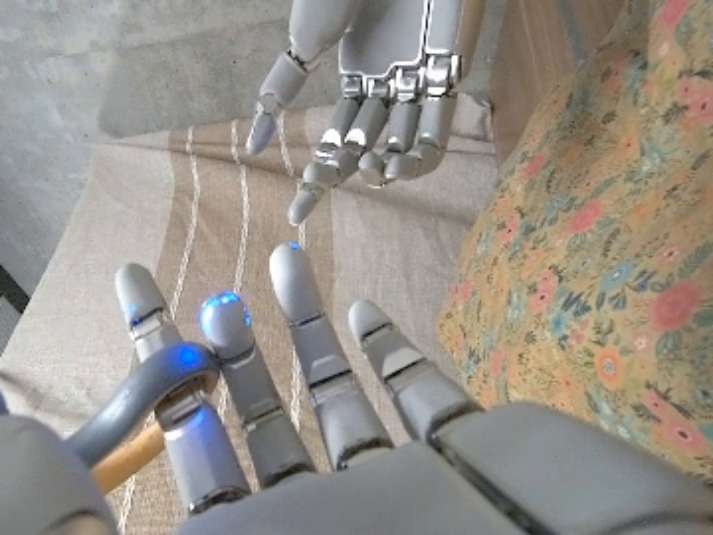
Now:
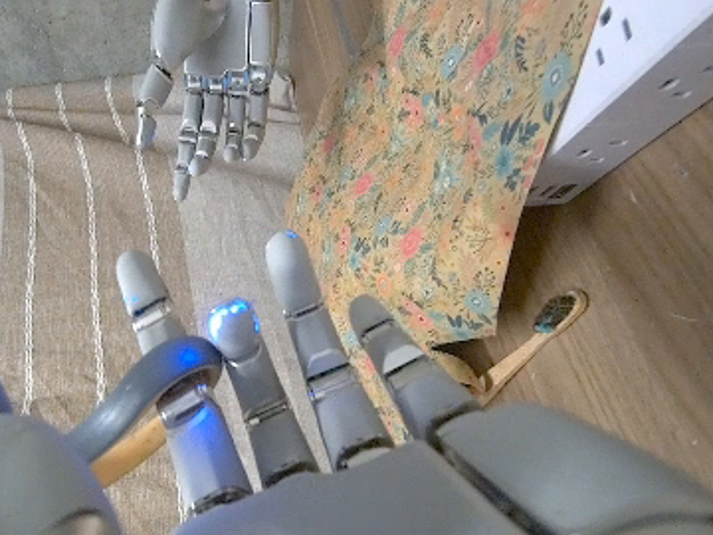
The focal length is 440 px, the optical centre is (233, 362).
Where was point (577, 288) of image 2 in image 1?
out of view
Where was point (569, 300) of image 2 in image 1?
out of view
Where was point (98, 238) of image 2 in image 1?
[244, 268]
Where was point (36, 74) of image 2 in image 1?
[216, 111]
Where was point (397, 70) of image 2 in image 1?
[671, 45]
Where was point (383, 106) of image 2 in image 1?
[634, 107]
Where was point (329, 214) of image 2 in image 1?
[525, 258]
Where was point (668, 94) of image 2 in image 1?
out of view
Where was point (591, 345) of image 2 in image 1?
out of view
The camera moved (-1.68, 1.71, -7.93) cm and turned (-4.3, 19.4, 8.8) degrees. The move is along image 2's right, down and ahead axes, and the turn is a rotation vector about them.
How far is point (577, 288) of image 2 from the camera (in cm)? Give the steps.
Match in image 1: out of view, so can't triangulate
Depth by eye ~ 26.8 cm
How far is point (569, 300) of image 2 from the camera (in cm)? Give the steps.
Match in image 1: out of view, so can't triangulate
Depth by eye ~ 26.4 cm
